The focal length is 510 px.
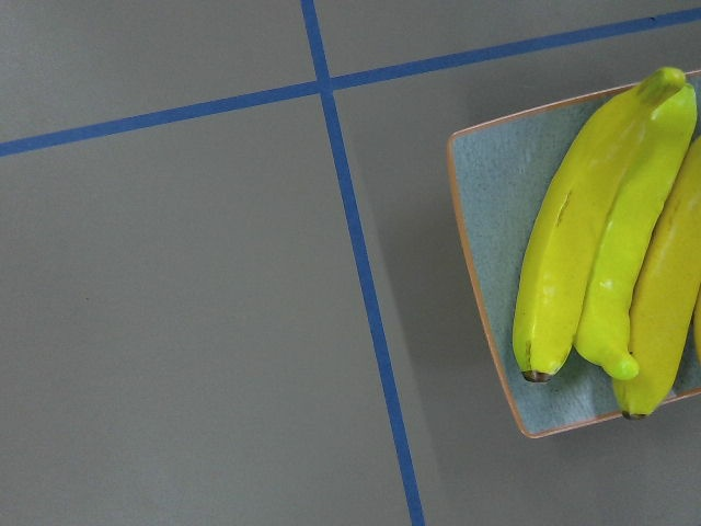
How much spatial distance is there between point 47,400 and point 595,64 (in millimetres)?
497

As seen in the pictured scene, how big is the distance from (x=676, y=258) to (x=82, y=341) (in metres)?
0.420

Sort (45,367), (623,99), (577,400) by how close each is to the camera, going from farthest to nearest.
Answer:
(45,367), (577,400), (623,99)

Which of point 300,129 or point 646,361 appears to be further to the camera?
point 300,129

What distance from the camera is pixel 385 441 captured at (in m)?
0.391

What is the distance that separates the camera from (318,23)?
395 millimetres

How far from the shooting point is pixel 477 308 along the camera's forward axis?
39.6cm

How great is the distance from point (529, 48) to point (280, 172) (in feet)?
0.720

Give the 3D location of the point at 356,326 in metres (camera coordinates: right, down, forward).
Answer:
(0.005, 0.047, 0.392)

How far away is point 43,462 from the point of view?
14.95 inches

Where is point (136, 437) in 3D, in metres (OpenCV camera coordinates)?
(-0.161, 0.130, 0.383)

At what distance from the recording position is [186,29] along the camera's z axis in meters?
0.391

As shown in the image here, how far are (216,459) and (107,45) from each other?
0.327m

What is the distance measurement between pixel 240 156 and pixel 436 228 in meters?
0.161

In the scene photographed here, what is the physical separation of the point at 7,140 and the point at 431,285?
0.342 meters

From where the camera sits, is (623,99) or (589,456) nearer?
(623,99)

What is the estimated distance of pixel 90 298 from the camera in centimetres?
38.4

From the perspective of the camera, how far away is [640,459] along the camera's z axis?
0.400 meters

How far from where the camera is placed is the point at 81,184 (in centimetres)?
38.5

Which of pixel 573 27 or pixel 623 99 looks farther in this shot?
pixel 573 27

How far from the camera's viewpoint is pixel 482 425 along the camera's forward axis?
39.5 cm

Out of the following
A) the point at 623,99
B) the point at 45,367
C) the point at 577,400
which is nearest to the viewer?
the point at 623,99

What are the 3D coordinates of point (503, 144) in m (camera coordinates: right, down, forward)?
(0.102, -0.081, 0.339)
